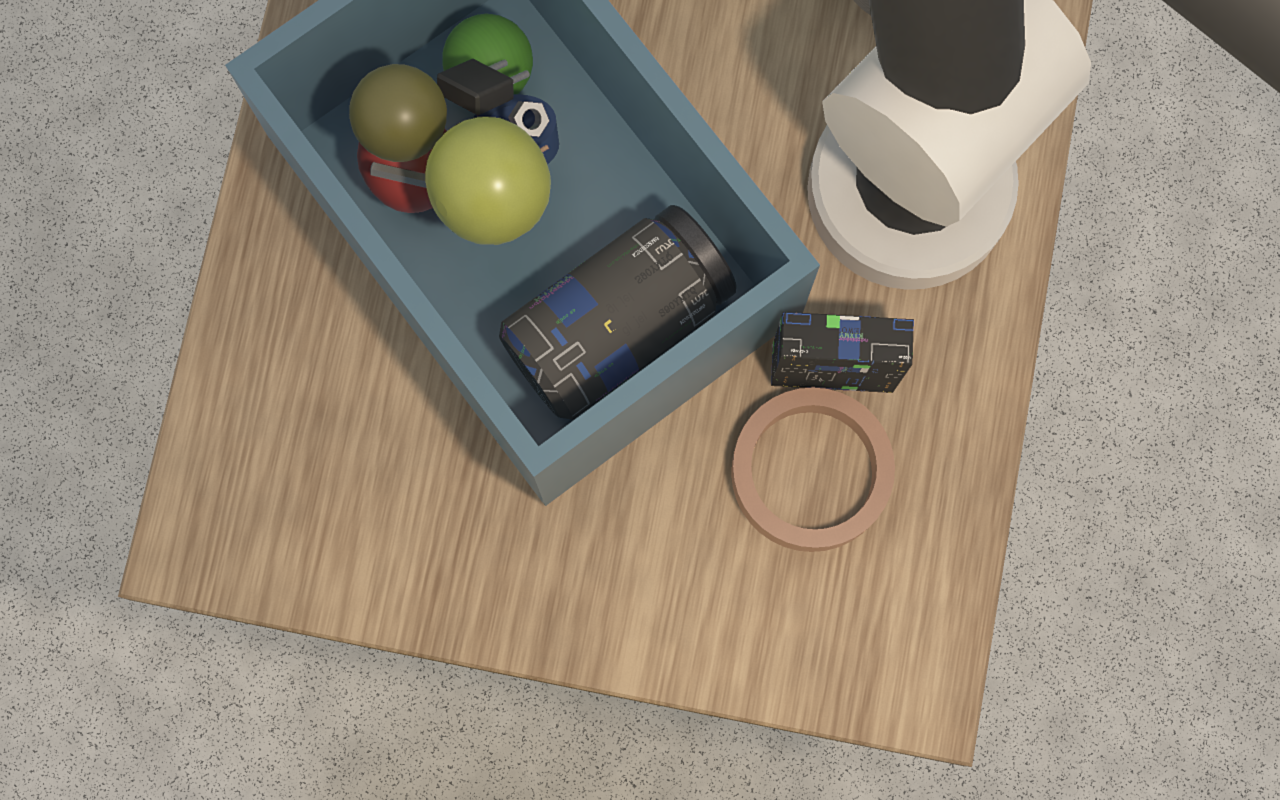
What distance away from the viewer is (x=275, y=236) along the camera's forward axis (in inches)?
44.91

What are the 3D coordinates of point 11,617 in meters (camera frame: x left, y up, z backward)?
(0.672, -0.233, -1.925)

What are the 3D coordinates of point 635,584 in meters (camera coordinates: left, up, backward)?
(0.003, -0.112, -1.098)

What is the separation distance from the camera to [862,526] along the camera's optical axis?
1081 mm

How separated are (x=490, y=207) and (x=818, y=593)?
1.016ft

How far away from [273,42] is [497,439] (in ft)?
0.875

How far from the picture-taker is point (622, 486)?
1110 millimetres

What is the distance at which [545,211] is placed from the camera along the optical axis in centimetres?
114.1

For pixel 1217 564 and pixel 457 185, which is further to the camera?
pixel 1217 564

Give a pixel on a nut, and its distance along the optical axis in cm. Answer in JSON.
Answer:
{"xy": [537, 112], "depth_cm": 106.7}

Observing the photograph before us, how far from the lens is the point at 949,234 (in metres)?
1.104

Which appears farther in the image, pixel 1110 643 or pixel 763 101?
pixel 1110 643

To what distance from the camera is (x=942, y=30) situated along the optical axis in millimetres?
854

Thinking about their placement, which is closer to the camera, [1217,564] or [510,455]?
[510,455]

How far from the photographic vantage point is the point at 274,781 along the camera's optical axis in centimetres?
189.1

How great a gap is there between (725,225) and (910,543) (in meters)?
0.225

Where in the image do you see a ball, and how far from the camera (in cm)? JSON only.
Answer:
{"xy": [398, 113], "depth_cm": 102.9}

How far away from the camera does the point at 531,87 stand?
1.157 m

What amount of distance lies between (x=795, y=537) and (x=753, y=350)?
0.403 feet
